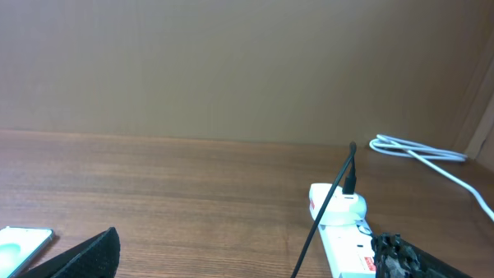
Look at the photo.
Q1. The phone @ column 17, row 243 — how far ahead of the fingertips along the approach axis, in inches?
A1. 6.5 in

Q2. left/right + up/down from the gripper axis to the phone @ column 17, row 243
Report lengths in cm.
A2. 27.6 cm left, 16.4 cm down

